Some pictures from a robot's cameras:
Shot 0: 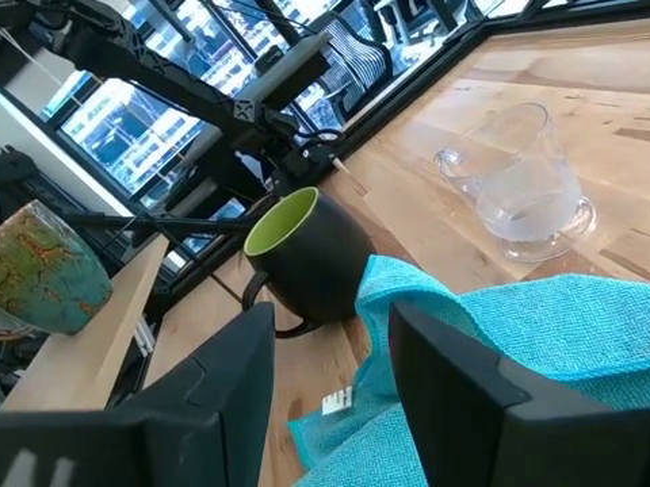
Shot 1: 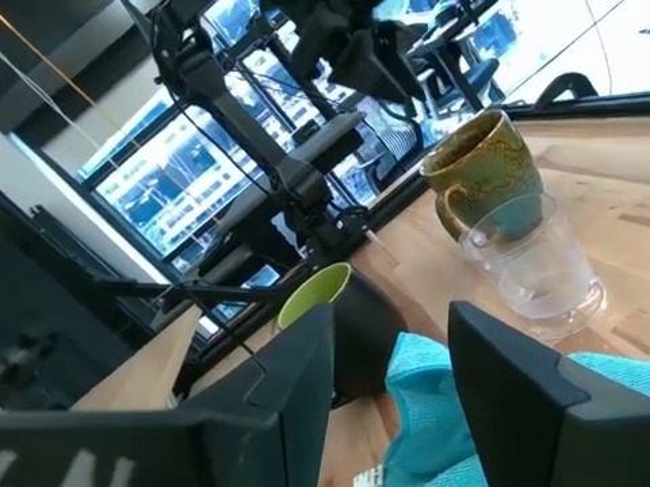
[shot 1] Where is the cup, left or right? Right
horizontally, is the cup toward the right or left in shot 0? Left
